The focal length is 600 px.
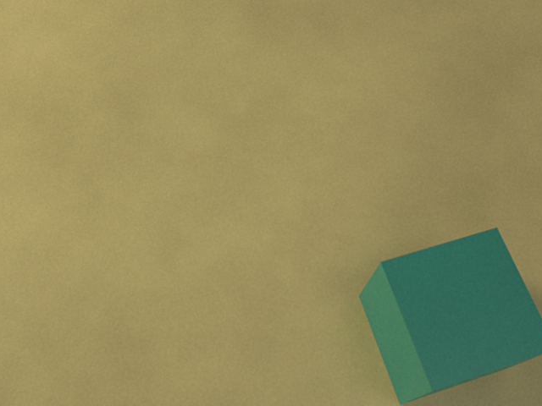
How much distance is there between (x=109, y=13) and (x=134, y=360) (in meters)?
0.153

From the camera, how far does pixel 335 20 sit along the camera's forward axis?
27.1cm

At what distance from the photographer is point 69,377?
0.672 ft

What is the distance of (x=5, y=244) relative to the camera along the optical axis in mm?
223

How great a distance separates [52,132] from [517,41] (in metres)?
0.205

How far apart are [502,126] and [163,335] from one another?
161 millimetres

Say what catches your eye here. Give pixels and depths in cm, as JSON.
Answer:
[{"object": "cube", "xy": [452, 315], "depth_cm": 17.7}]

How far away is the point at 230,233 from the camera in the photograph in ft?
0.748

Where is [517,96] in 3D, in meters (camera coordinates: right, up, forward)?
(0.105, 0.046, 0.258)

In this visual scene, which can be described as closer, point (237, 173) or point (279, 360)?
point (279, 360)

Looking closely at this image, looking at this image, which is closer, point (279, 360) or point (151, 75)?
point (279, 360)

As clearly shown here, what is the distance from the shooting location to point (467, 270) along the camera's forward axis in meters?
0.183

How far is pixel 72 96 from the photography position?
25.0 cm

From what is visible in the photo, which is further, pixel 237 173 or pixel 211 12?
pixel 211 12

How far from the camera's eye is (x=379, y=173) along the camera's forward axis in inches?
9.46

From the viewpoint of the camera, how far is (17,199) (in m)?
0.231

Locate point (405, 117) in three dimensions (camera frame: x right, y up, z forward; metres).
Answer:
(0.056, 0.036, 0.251)

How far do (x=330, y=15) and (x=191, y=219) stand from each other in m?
0.115
